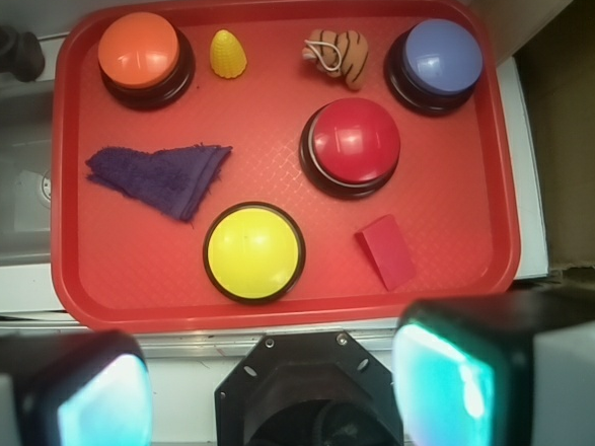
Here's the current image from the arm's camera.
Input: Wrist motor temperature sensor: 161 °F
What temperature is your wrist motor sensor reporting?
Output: My wrist motor temperature sensor reads 161 °F.
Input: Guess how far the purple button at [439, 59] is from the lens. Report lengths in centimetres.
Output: It's roughly 31.3 cm from the lens.
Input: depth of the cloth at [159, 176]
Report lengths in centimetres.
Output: Depth: 30.9 cm.
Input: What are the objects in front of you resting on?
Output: They are resting on a red plastic tray.
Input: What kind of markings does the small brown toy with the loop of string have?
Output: Dark stripes
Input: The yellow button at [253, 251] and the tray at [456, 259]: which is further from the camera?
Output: The tray is the farther one.
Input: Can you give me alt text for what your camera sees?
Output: Four colorful push buttons, a dark cloth and a few small items laid out on a red tray, seen from above.
